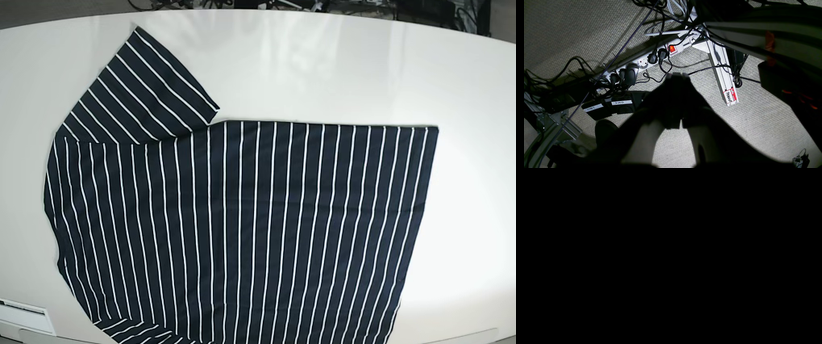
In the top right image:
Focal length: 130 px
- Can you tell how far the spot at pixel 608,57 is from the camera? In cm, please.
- Roughly 53.6cm.
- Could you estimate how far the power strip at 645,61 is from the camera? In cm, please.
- The power strip at 645,61 sits about 46.5cm away.
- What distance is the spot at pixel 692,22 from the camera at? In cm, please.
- 44.1cm, roughly.
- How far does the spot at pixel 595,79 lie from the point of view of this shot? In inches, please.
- I'd estimate 19.5in.
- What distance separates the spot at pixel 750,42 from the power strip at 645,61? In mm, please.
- Close to 349mm.
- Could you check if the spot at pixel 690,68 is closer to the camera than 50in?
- yes
